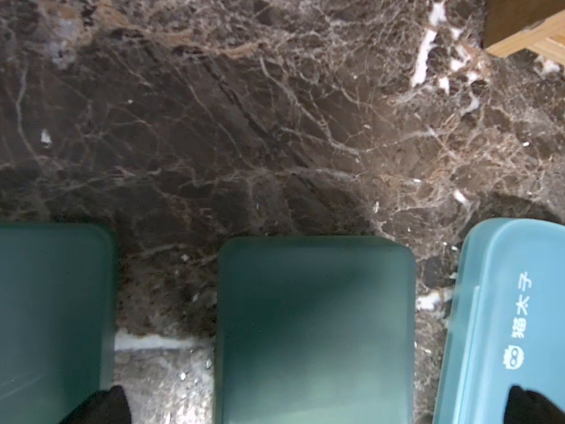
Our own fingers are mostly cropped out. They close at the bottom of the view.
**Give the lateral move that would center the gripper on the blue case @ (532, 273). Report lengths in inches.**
right by 3.5

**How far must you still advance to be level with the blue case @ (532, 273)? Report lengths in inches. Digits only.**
2.7

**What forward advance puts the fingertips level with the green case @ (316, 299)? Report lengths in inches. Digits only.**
1.3

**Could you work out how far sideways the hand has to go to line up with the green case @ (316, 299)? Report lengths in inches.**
left by 0.1

